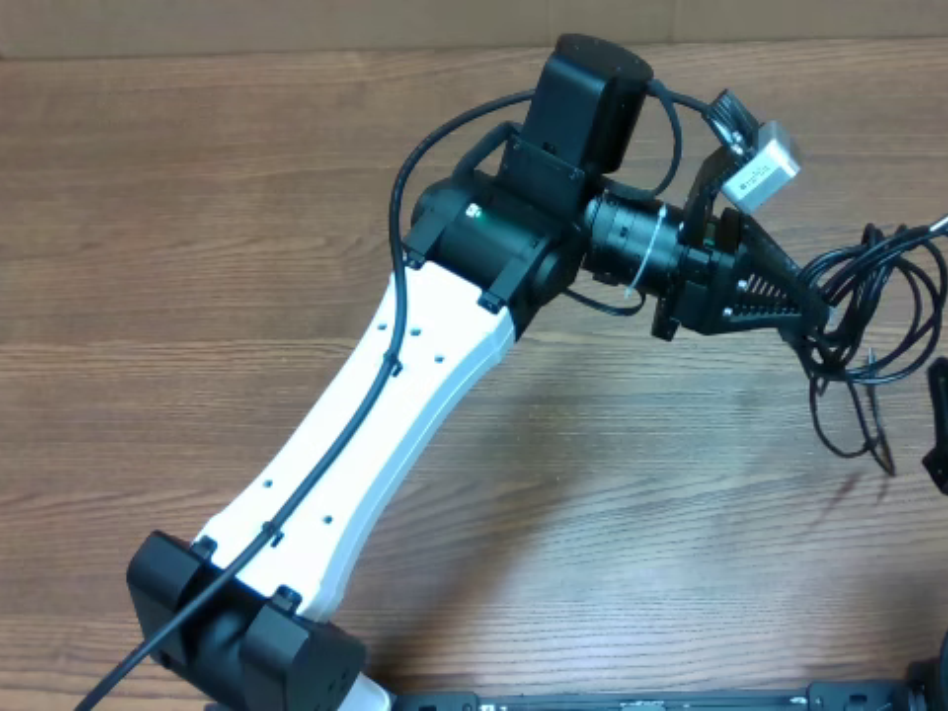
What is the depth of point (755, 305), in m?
0.573
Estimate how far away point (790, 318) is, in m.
0.560
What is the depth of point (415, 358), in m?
0.444
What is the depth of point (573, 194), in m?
0.500
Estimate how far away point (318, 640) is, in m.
0.406
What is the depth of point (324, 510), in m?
0.419
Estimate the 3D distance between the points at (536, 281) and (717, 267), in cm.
10.7
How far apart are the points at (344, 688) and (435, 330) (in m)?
0.203
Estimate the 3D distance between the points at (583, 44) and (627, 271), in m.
0.132
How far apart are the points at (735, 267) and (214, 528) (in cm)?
31.2
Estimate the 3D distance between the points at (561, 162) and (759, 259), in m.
0.130
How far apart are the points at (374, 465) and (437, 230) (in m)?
0.126
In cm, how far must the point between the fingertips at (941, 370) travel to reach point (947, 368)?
1.1
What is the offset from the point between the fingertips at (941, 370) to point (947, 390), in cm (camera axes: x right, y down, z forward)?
-0.1, 1.3, -1.3
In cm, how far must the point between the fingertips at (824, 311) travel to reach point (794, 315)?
2.0
